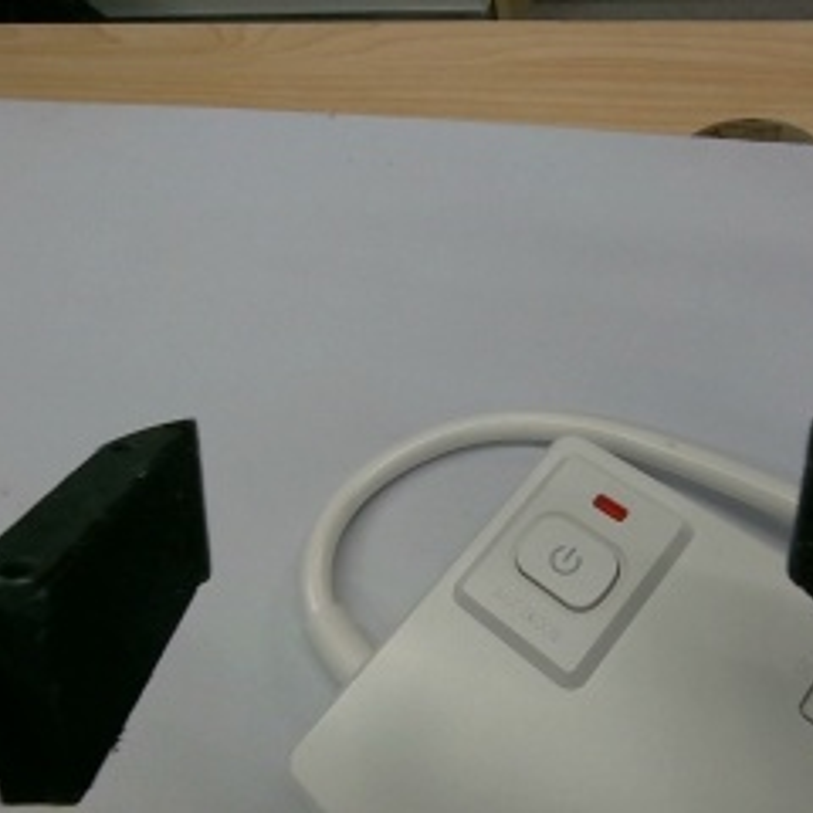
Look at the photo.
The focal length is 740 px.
<question>Measured from the camera's view, what's the offset of the red light seen at (x=604, y=503) from the button seen at (x=567, y=557) in left/right, up/down and forward/back? Answer in cm.</question>
<answer>right 0.8, up 0.9, forward 0.5</answer>
<question>Would the button seen at (x=567, y=557) turn out too wide for fingers spreading to 4 cm? Reply YES or NO.</question>
<answer>NO</answer>
